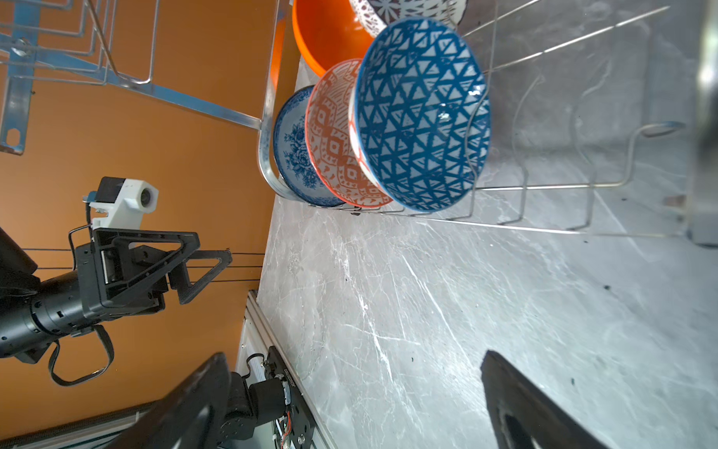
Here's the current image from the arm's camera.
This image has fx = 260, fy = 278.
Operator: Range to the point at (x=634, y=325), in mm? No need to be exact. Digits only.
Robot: 164
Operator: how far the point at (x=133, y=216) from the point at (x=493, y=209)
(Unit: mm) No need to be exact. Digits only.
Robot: 385
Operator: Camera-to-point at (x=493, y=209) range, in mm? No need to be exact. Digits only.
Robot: 234
